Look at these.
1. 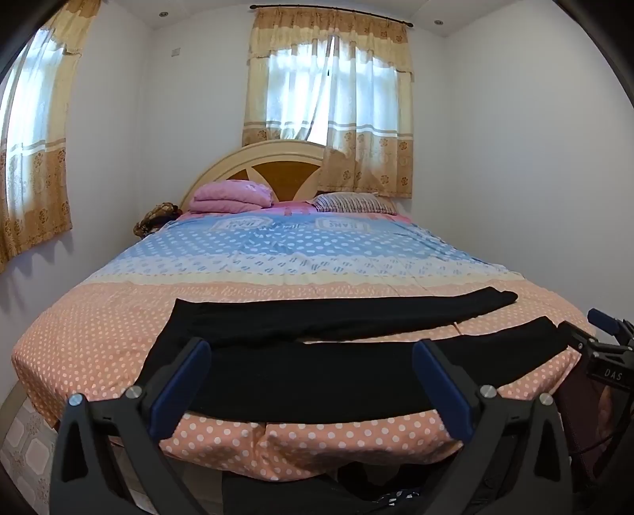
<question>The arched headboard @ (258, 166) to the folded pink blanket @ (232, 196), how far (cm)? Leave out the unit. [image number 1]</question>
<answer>48.6</answer>
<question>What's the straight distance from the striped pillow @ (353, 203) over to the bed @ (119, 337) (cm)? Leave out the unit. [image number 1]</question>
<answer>165.7</answer>
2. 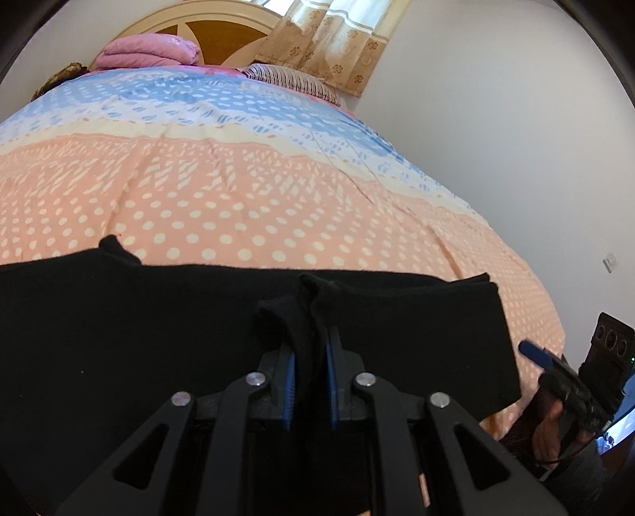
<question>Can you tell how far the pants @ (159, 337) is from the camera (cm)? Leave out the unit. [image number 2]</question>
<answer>10.2</answer>
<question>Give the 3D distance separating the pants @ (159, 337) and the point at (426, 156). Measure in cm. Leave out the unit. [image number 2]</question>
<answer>191.6</answer>
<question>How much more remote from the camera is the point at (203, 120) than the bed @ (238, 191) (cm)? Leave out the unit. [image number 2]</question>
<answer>11.3</answer>
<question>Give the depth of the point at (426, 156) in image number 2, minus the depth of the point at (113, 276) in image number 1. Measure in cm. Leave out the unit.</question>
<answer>87.9</answer>
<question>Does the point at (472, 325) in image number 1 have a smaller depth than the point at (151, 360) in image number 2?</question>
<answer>Nope</answer>
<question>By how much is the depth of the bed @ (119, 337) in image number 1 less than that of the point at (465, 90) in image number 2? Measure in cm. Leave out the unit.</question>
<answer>74.2</answer>
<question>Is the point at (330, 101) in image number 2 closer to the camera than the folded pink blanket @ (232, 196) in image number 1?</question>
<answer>Yep</answer>
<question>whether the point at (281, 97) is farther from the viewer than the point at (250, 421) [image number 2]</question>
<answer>Yep</answer>
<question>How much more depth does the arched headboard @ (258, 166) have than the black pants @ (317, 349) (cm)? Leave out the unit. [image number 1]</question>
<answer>148.4</answer>
